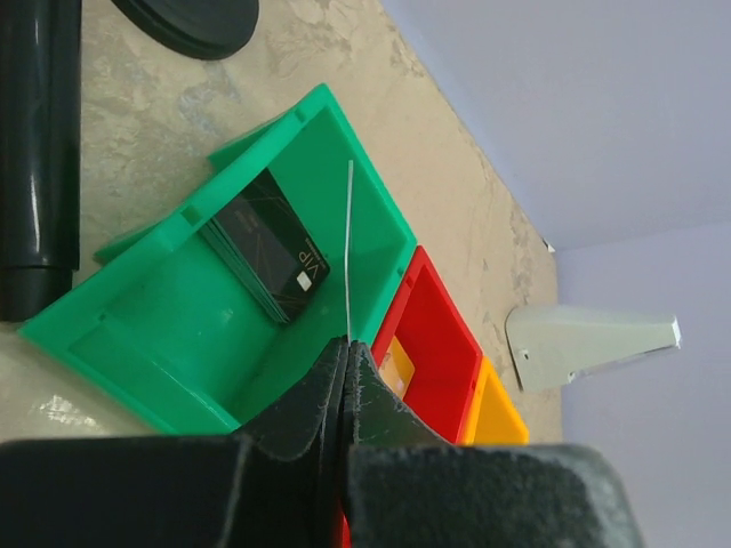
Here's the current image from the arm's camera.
What is the distance between the camera and the surface at 305,83? 14.1 in.
I'd like the distance from the camera to the surface at 237,32. 11.4 in.
What depth does the camera see the surface at 192,254 at? 9.8 in.
